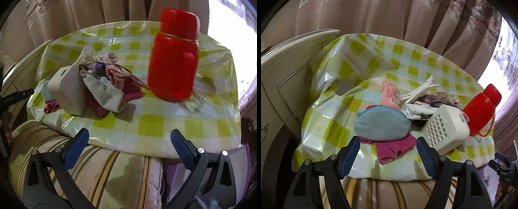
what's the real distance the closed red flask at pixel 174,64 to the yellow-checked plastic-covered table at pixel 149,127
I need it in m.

0.146 metres

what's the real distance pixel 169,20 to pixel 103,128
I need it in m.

0.277 metres

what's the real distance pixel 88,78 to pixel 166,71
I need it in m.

0.173 metres

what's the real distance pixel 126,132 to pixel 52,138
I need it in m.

0.190 metres

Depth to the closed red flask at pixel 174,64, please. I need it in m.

0.178 metres

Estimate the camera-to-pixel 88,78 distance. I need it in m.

0.205 metres

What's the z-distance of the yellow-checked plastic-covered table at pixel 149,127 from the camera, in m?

0.215 metres

